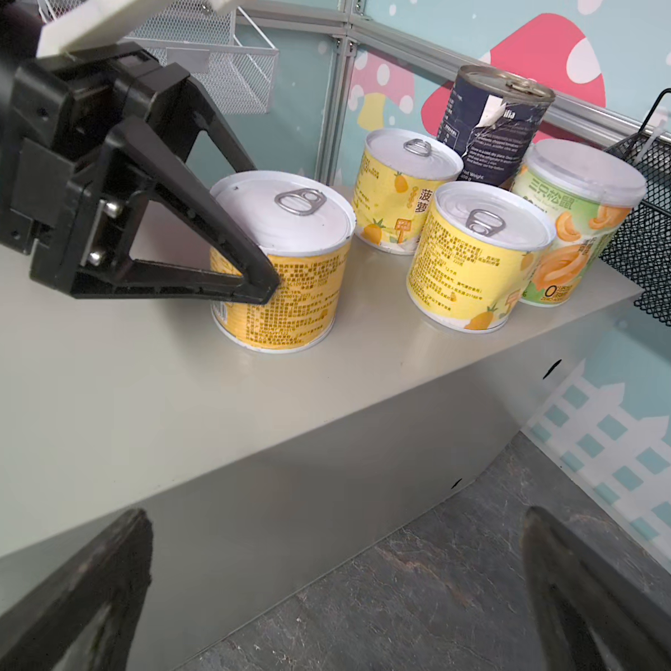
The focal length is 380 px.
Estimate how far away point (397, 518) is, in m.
0.436
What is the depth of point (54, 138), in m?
0.121
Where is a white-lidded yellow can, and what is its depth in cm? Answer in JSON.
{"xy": [293, 215], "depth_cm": 18.3}
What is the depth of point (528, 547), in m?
0.090
